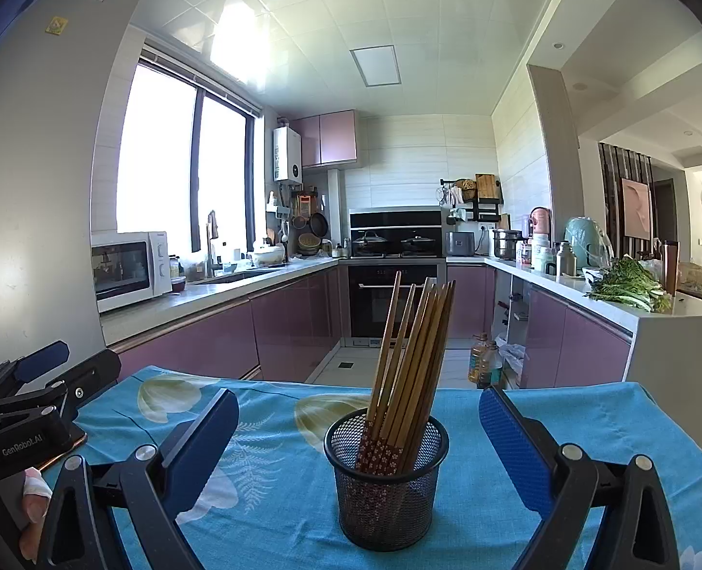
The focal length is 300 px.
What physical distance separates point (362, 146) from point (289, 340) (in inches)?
87.37

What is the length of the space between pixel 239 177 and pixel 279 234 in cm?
62.9

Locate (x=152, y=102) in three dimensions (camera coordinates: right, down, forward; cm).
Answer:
(-118.2, -112.3, 123.7)

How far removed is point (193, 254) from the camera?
1560mm

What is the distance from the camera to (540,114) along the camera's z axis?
4.570 ft

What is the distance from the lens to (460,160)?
2691mm

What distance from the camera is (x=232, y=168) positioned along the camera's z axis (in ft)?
7.223

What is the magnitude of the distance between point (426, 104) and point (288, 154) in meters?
1.403

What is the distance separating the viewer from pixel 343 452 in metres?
0.207

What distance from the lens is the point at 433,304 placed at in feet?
0.826

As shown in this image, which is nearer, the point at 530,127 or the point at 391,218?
the point at 530,127

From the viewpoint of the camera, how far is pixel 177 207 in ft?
5.251

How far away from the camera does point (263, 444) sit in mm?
312

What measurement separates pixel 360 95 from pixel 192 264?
2.026 metres

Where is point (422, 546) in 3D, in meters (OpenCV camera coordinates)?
(0.056, 0.206, 0.164)

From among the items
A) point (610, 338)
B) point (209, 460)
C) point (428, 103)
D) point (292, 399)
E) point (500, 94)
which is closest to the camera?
point (209, 460)

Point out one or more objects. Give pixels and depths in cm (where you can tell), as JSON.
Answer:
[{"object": "chopsticks", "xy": [411, 356], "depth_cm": 23.3}, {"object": "black mesh cup", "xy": [387, 482]}]

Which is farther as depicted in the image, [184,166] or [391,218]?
[391,218]
